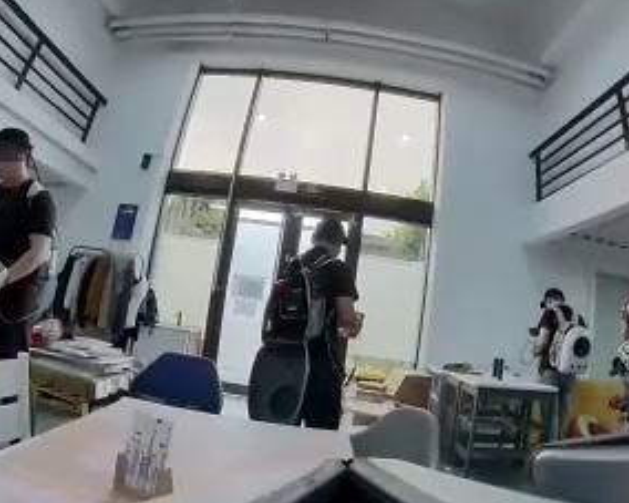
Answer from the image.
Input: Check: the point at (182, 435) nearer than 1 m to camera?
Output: yes
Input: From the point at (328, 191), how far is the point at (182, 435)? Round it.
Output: The point at (328, 191) and the point at (182, 435) are 3.8 m apart.
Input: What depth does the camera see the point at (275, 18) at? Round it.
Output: As far as I can tell, the point at (275, 18) is 4.0 m from the camera.
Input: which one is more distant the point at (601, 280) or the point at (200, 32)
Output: Of the point at (601, 280) and the point at (200, 32), the one farther from the camera is the point at (200, 32).
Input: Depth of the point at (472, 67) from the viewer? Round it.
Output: The point at (472, 67) appears at a camera distance of 4.0 m.
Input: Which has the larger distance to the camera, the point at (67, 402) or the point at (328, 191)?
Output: Between the point at (328, 191) and the point at (67, 402), the one that lies farther from the camera is the point at (328, 191).
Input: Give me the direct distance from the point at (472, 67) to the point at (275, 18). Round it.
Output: The segment joining the point at (472, 67) and the point at (275, 18) has a length of 2.7 m.
